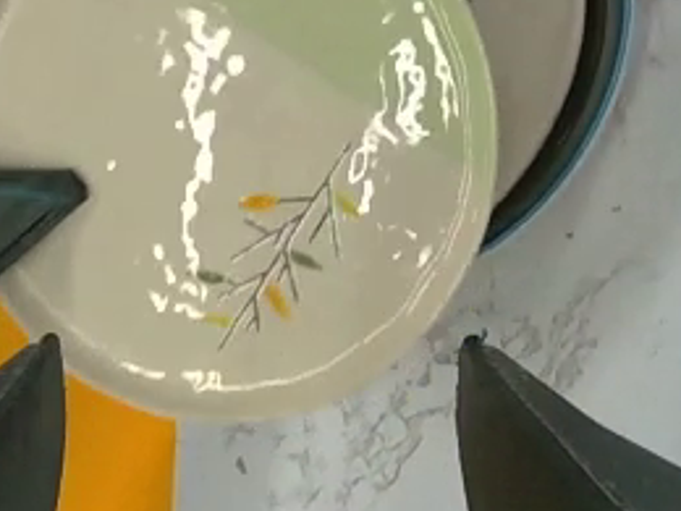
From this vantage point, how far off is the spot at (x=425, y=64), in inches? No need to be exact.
14 in.
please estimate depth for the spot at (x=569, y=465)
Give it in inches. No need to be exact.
4 in.
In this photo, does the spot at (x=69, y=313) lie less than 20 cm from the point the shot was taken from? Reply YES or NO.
NO.
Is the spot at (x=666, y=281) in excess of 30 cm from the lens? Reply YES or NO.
YES.
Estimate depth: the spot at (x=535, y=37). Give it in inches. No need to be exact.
16 in.
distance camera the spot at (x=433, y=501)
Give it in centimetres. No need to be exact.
44 cm.
